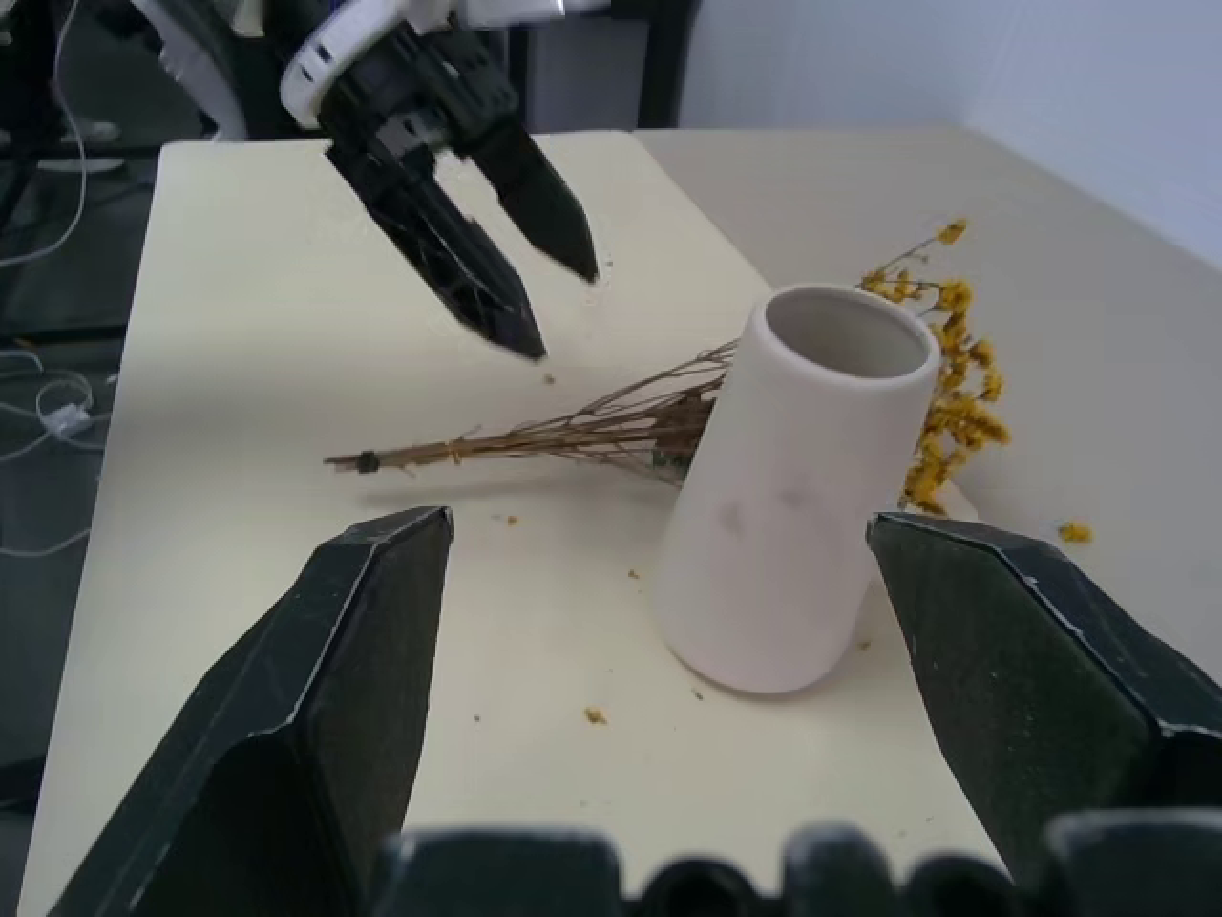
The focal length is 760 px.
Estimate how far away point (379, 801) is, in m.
0.07
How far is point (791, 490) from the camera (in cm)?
22.5
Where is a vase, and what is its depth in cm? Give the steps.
Location: (766, 564)
Edge pixels: (725, 685), (856, 291)
Size in the image = sqrt((856 - 725)^2 + (685 - 291)^2) = 415 px
True size ≈ 14.5 cm
Depth = focal length * true size / size in the image = 760 * 14.5 / 415 = 26.6 cm
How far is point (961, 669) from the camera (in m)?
0.08
